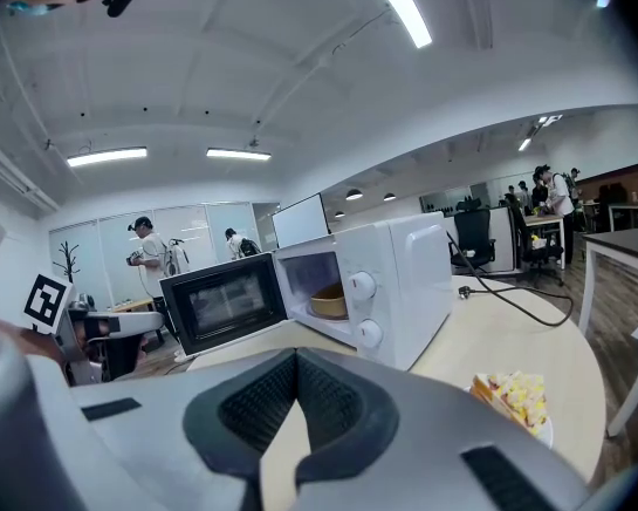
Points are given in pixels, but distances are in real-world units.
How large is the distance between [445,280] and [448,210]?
397.9cm

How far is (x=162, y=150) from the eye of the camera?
7.951ft

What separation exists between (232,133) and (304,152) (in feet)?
5.629

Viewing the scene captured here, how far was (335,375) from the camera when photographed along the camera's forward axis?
7.3cm

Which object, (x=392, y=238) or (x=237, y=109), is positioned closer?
(x=392, y=238)

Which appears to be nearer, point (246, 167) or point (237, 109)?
point (237, 109)

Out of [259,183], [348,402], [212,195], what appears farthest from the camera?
[259,183]

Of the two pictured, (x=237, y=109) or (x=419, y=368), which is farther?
(x=237, y=109)

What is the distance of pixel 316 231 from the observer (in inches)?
107.65

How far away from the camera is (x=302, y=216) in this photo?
2.865 m

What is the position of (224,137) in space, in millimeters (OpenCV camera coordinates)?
(-1869, -2415, 2895)

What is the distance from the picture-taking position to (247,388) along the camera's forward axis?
0.061m

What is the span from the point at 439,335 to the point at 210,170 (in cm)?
467.0

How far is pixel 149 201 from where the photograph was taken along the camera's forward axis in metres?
2.522

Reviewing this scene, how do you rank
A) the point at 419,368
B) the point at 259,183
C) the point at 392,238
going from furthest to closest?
the point at 259,183
the point at 419,368
the point at 392,238

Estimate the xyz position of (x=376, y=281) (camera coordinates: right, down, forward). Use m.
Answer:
(0.075, 0.034, 0.227)

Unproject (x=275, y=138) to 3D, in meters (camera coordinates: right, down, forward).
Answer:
(-0.898, -2.558, 3.383)

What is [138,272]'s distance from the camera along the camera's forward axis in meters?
2.294

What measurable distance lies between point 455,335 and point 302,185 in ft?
14.360

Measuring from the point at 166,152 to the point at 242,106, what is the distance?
1.829 metres

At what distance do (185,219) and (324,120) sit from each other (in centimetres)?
363.4

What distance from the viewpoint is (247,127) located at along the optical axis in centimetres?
293.6

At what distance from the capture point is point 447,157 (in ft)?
9.238
